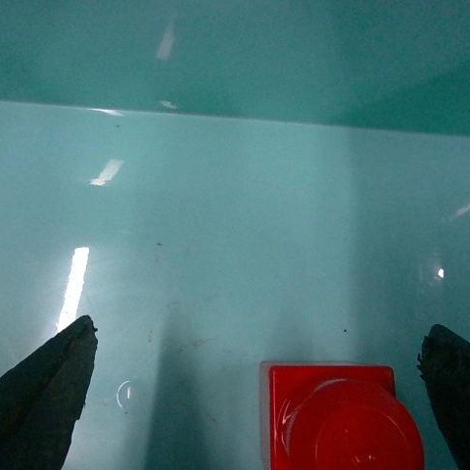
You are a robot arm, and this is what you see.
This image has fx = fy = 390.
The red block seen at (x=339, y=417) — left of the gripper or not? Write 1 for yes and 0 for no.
0
